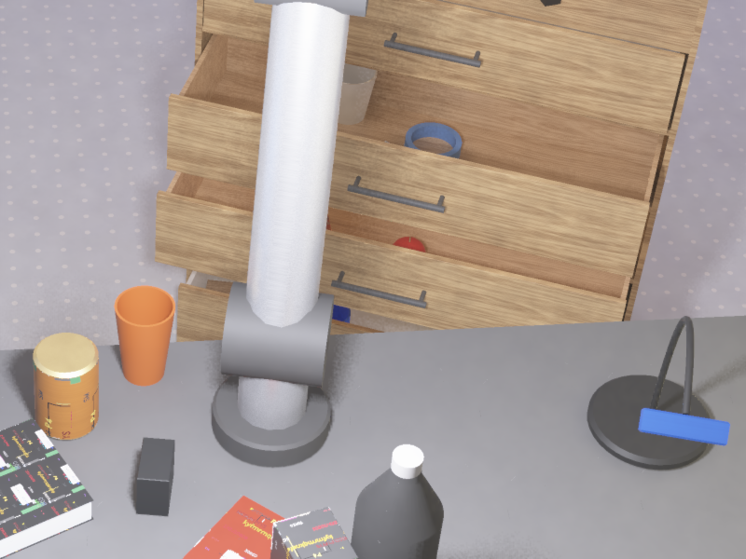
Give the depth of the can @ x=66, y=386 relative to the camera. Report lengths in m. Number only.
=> 2.21
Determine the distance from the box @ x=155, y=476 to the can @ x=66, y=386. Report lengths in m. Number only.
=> 0.15
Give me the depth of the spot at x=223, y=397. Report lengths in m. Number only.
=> 2.30
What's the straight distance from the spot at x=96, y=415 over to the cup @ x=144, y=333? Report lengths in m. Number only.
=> 0.11
